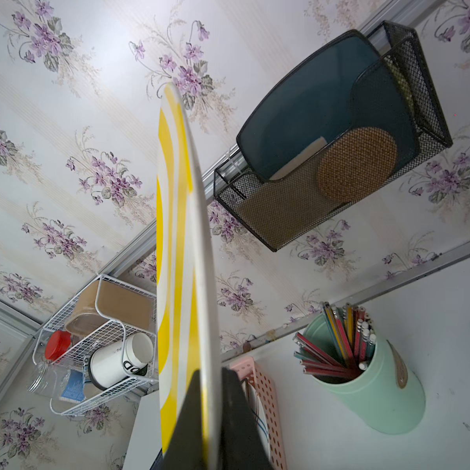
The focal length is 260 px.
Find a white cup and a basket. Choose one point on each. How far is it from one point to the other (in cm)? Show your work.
White cup: at (107, 364), depth ≈ 53.4 cm
Basket: at (282, 206), depth ≈ 39.5 cm
Gap across the image ≈ 42.7 cm
Depth gap = 53.4 - 39.5 = 13.9 cm
Distance = √(gap across the image² + depth gap²) = √(42.7² + 13.9²) = 44.9 cm
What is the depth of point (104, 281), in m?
0.568
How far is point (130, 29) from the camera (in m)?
0.376
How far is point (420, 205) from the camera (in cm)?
47.3
